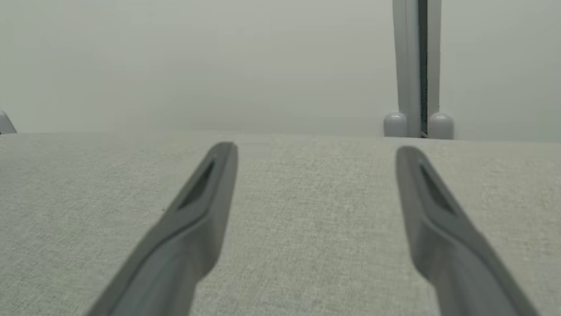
- For this image, determine the depth of the spot at pixel [458, 4].
- Estimated at 50.9 centimeters.
- Which one is more distant from the lens: the spot at pixel [290, 284] or the spot at pixel [528, 11]?
- My answer is the spot at pixel [528, 11].
- The spot at pixel [533, 28] — depth?
- About 48.9 centimeters from the camera.
- Tell me how much more distant the spot at pixel [236, 127] is than the spot at pixel [125, 222].
- Estimated 46.3 centimeters.
- camera to the spot at pixel [541, 16] distance pls
- 47.7 centimeters.
